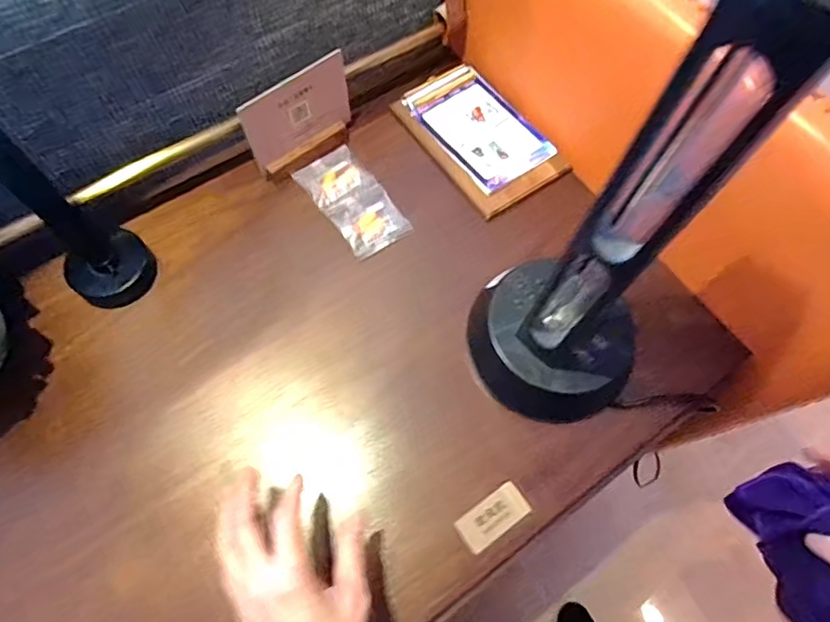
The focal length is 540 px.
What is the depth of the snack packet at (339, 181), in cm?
57.3
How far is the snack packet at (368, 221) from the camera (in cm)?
55.5
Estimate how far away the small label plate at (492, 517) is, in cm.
44.7
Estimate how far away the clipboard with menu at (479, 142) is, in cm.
59.9
